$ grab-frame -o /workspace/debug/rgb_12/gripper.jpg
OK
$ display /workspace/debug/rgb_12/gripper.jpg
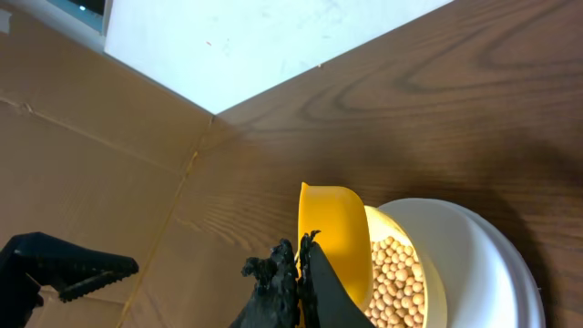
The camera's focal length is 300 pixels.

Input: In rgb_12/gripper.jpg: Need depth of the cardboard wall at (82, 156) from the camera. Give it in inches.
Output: 30.1 in
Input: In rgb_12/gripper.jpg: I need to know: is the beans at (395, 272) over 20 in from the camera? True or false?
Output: False
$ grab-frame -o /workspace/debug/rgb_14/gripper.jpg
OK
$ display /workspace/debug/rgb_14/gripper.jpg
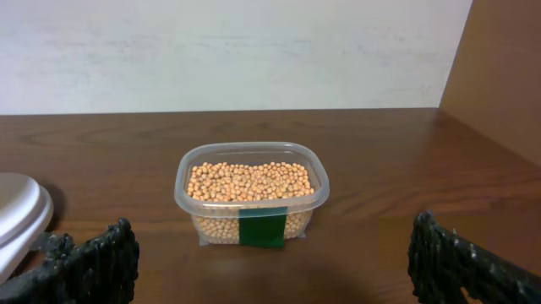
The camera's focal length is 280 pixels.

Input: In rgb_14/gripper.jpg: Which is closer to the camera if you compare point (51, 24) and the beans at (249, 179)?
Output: The beans at (249, 179)
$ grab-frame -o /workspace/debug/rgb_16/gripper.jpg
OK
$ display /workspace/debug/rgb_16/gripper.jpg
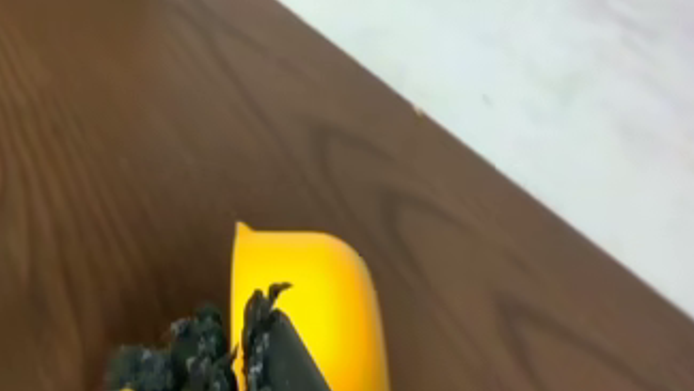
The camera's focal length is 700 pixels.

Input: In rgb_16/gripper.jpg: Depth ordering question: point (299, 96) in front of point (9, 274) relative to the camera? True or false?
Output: False
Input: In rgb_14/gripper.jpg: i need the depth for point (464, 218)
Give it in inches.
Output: 14.2 in
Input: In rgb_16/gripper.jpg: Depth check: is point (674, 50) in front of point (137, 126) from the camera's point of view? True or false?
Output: True
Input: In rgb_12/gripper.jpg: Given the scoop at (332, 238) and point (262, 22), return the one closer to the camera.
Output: The scoop at (332, 238)
